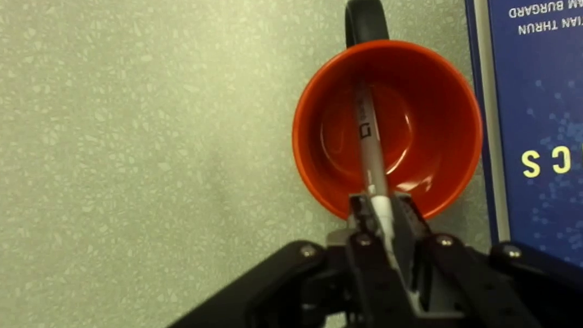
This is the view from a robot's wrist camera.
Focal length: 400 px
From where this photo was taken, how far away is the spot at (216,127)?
27.9 cm
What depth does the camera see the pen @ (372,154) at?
18.8 cm
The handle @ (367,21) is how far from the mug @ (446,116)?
6.2 cm
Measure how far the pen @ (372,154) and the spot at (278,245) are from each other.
12.4 cm
